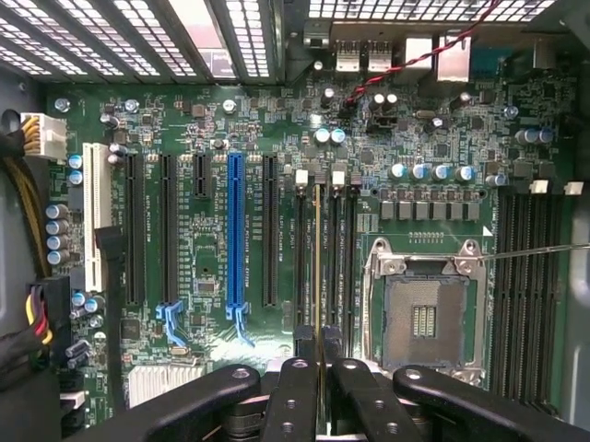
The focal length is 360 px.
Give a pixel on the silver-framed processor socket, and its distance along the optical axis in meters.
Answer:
(424,308), 0.225 meters

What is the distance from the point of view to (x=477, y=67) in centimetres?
21.3

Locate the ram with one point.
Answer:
(317, 276)

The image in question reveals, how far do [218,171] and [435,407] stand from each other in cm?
17.1

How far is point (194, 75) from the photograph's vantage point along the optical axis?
0.204 metres

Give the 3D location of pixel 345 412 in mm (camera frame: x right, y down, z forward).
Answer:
(13, 49, 95)

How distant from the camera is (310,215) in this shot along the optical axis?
0.221 meters

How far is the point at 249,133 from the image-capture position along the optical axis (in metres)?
0.219

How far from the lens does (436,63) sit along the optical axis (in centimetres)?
19.1

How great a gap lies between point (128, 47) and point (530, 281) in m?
0.260

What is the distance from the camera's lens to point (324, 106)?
0.717ft

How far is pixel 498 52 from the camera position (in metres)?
0.206

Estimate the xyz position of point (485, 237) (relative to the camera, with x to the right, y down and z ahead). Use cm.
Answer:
(11.9, 0.7, 22.4)

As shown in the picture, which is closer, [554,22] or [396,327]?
[554,22]

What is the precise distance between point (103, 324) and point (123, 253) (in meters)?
0.049

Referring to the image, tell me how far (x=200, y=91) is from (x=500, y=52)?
0.578ft

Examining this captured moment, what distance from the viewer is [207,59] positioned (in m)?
0.183
